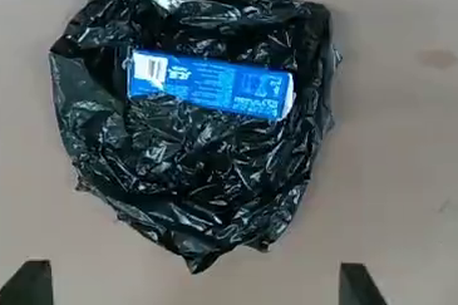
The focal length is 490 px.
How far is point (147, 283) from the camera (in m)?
0.685
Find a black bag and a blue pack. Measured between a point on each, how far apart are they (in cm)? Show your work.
Black bag: pixel (186, 181), depth: about 63.1 cm
Blue pack: pixel (211, 83), depth: about 53.6 cm
Offset across the image: about 12.6 cm
Depth offset = 63.1 - 53.6 = 9.5 cm
Distance = sqrt(offset across the image^2 + depth offset^2) = sqrt(12.6^2 + 9.5^2) = 15.8 cm
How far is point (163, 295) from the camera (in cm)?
69.2
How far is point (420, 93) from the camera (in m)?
0.608
